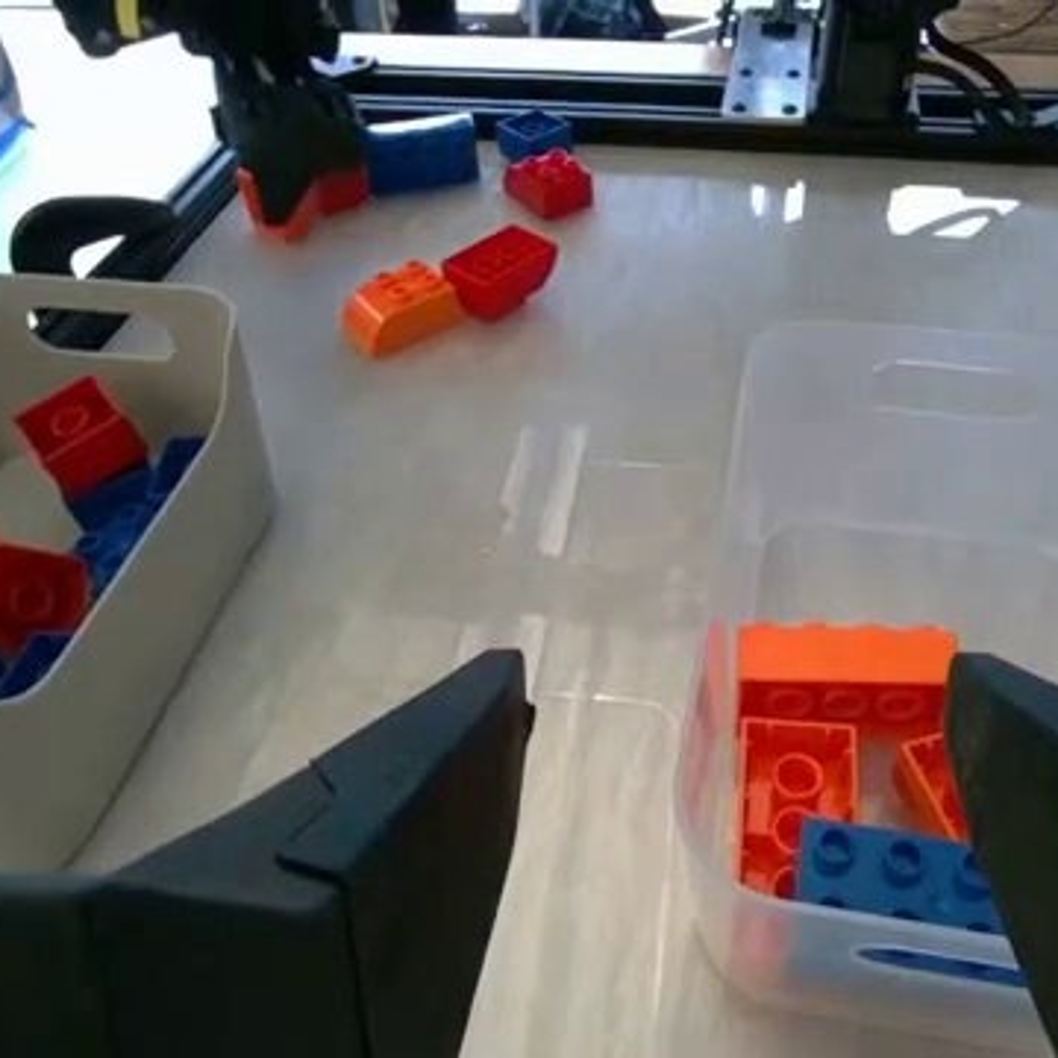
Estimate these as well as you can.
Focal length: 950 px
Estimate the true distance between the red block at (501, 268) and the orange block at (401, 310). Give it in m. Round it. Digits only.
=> 0.05
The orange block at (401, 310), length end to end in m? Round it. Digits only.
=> 0.05
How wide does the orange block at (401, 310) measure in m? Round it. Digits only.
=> 0.04
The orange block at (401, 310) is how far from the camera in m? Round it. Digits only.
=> 0.43
